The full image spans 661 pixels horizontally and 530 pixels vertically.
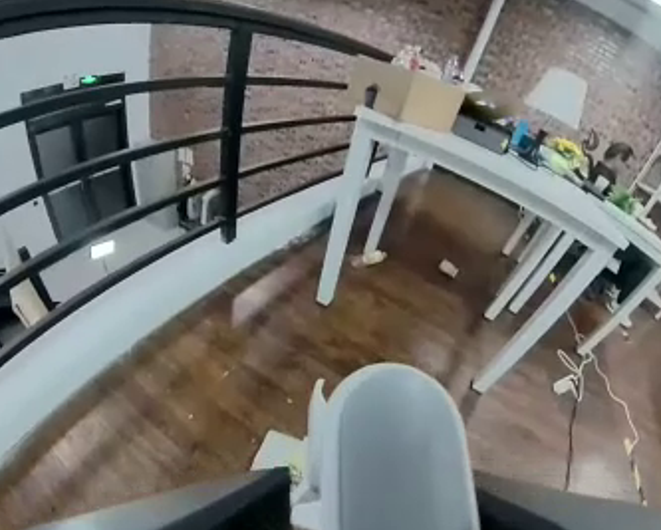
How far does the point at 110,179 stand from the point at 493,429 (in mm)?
7334

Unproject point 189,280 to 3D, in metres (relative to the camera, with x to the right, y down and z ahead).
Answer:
(-0.539, 0.048, 1.107)

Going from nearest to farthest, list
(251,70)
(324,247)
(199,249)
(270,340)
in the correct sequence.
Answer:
(270,340) < (199,249) < (324,247) < (251,70)

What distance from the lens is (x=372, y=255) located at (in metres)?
1.589

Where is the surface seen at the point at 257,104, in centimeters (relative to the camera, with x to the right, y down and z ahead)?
(-109.8, -241.5, 433.8)

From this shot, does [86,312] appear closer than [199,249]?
Yes

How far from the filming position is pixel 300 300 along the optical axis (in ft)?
4.149

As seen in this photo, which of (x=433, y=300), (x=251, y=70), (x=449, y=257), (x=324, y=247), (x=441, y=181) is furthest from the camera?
(x=251, y=70)

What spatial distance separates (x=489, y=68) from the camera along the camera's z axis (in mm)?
2818

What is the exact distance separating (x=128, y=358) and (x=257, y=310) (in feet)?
1.651

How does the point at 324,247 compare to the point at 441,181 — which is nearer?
the point at 324,247

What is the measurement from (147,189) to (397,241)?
239.28 inches

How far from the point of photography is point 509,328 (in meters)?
1.412

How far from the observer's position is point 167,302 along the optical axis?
1.037 metres

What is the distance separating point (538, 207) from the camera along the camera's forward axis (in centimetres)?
69.2

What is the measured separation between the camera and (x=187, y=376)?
881mm

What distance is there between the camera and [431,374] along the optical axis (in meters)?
1.078

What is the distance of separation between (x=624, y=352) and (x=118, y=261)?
6116mm

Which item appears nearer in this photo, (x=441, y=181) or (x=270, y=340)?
(x=270, y=340)

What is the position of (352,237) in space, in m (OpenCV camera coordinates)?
(0.128, -0.167, 1.794)

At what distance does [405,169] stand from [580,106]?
85.88 inches

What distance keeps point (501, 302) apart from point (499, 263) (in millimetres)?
738

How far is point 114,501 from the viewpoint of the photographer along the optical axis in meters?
0.535
